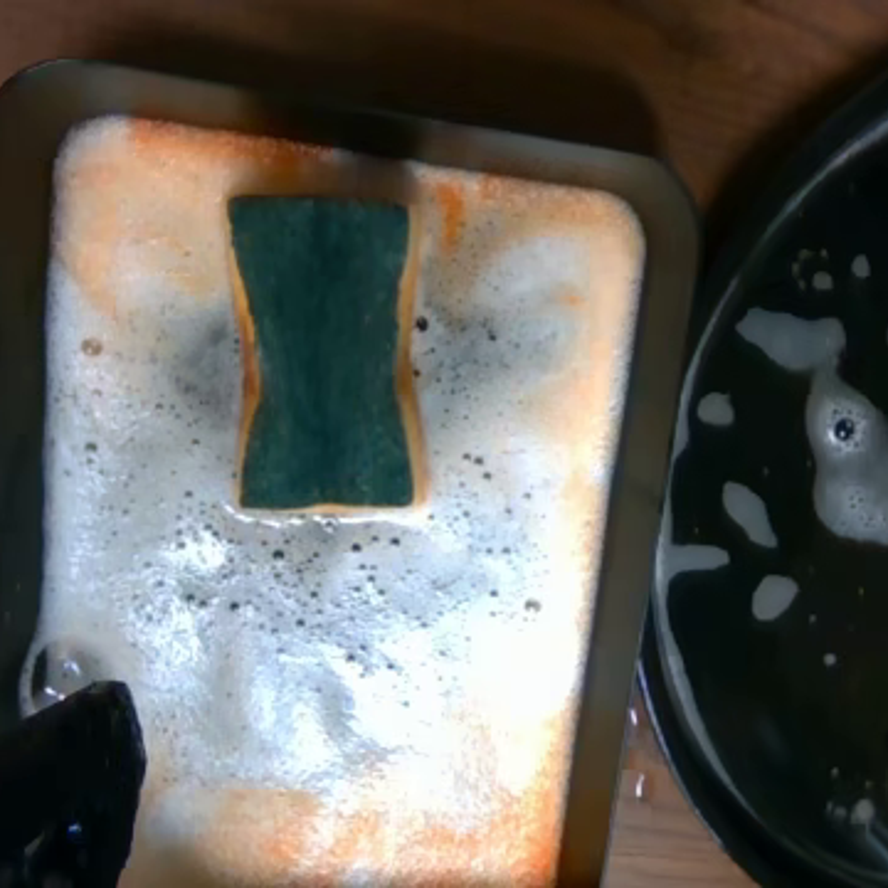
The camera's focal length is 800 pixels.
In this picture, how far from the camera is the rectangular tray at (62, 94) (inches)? Roughly 8.2 in.
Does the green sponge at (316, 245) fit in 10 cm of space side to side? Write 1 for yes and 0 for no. 1
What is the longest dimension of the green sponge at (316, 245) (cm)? Roughly 8.6 cm.
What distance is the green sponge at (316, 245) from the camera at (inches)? Roughly 8.5 in.
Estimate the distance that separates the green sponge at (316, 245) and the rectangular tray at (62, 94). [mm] Roughly 76 mm.
